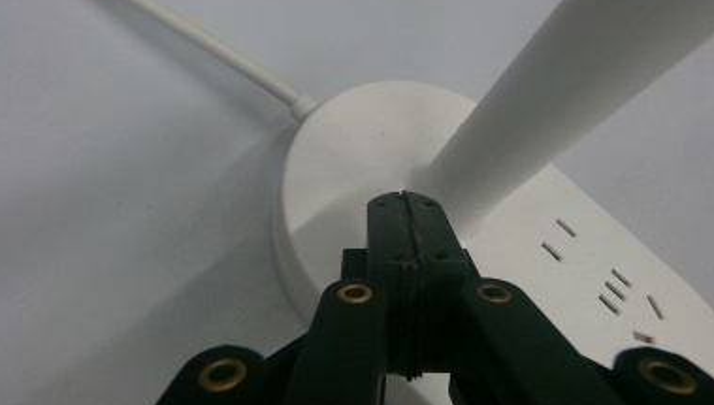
Prompt: What's the range from the camera to the stem located at column 566, row 97?
1: 4.1 cm
2: 7.5 cm
Response: 2

Prompt: What's the depth to point column 409, row 242?
1: 3.4 cm
2: 8.1 cm
3: 2.2 cm
4: 5.3 cm
Response: 2

Prompt: Point column 449, row 48 or point column 142, row 388, farther from camera?
1: point column 449, row 48
2: point column 142, row 388
Response: 1

Prompt: Verify: point column 193, row 283 has smaller depth from the camera than point column 552, row 155.
1: Yes
2: No
Response: 2

